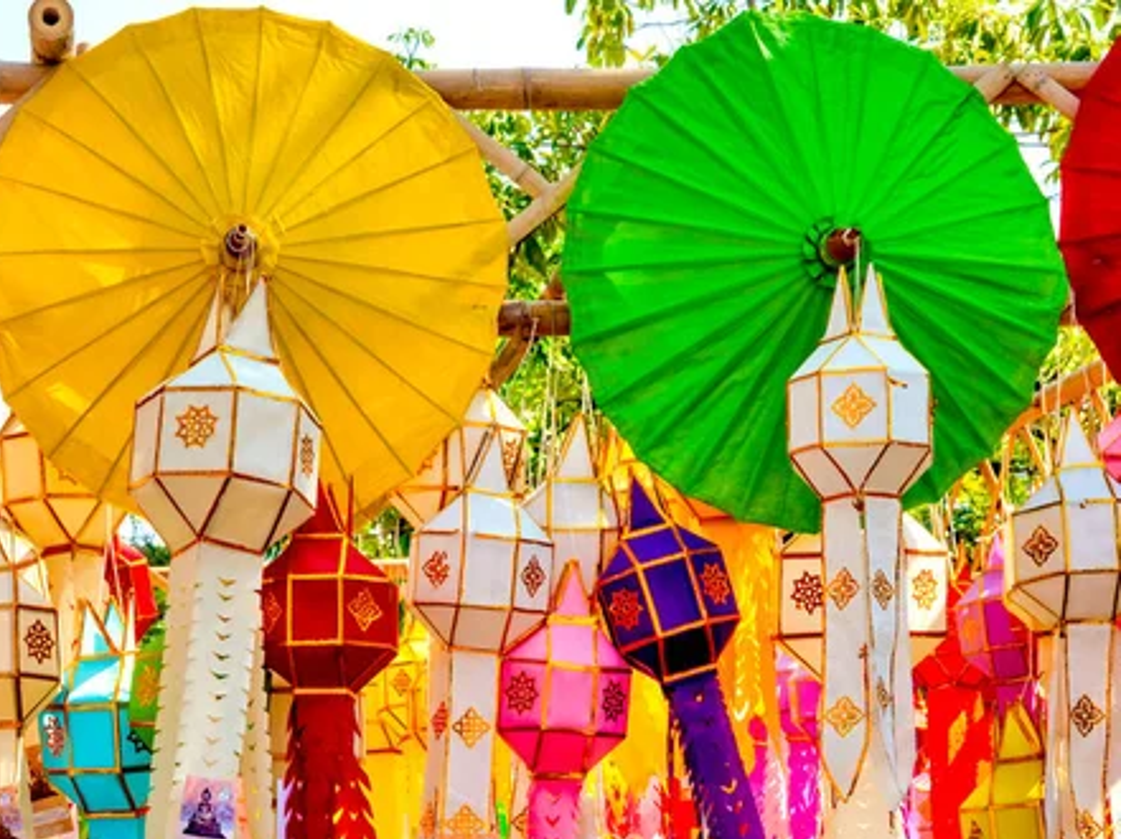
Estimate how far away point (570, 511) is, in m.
4.984
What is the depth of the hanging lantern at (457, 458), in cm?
521.9
